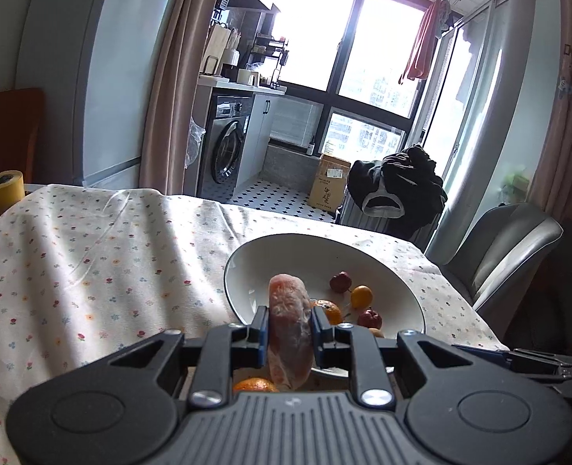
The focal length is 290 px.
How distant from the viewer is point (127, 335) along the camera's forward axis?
0.678 feet

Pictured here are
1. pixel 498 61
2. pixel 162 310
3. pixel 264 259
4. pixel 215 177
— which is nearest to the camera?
pixel 162 310

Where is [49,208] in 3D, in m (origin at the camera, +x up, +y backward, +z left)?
(0.039, -0.318, 0.345)

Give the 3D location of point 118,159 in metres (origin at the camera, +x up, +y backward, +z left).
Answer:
(0.271, -0.910, 0.611)

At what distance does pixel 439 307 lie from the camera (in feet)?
1.147

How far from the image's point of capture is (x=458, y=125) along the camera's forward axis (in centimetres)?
127.9

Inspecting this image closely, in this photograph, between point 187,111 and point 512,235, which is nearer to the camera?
point 512,235

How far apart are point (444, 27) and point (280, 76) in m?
1.588

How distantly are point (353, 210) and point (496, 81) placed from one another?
913mm

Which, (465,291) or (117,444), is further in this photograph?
(465,291)

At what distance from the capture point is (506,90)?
84.8cm

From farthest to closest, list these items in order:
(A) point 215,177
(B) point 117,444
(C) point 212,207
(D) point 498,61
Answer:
(A) point 215,177
(D) point 498,61
(C) point 212,207
(B) point 117,444

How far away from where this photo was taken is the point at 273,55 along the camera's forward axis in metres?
2.347

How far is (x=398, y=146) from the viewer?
99.75 inches

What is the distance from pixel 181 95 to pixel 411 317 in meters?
1.163

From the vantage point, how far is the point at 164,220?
357 mm

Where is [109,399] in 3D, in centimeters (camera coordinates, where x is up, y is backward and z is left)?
(-3.8, -4.9, 4.1)

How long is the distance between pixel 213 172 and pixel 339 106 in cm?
146.6

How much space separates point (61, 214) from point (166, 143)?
2.741 ft

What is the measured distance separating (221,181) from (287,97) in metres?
1.277

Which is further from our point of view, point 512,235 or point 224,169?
point 224,169

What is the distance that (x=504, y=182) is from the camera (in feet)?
3.400

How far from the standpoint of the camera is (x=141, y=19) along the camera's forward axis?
0.692 metres
